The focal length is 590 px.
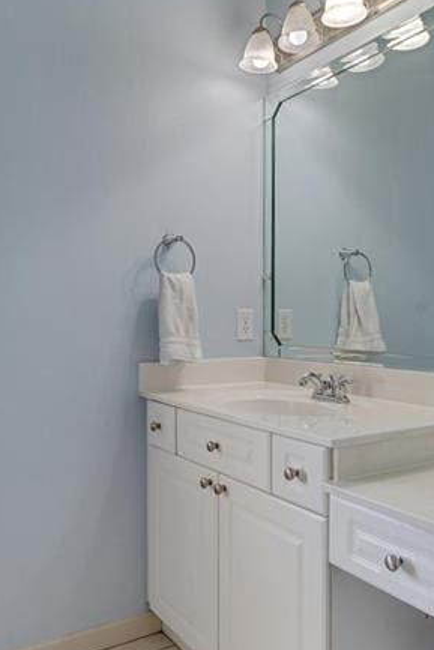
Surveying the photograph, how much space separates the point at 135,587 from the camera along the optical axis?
2.11 m

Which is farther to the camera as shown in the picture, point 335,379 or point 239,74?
point 239,74

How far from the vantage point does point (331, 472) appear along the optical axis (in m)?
1.33

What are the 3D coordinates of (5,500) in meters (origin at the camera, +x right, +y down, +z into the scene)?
(-0.67, 0.56, 1.87)

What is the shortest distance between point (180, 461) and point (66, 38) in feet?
4.70

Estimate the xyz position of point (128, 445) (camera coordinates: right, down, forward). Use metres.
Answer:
(-0.31, 0.42, 2.09)

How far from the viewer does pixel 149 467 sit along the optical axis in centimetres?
209

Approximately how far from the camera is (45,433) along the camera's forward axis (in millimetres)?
1931

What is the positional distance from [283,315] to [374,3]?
1106 mm

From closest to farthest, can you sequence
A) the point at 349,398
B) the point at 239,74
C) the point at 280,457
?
the point at 280,457 → the point at 349,398 → the point at 239,74

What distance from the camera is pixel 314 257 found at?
85.1 inches

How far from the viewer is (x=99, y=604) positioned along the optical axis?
6.70ft

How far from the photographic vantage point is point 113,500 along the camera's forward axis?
2.07 m

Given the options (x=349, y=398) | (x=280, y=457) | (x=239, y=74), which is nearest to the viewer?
(x=280, y=457)

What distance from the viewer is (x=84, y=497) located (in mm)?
2011

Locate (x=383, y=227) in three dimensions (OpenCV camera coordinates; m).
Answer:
(0.53, -0.31, 1.88)

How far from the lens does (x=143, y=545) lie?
2.12 m

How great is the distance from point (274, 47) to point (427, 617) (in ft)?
6.39

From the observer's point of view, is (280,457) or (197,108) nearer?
(280,457)

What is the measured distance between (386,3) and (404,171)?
53 centimetres

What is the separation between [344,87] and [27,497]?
173 cm

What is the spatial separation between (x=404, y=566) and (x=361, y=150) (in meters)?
1.34
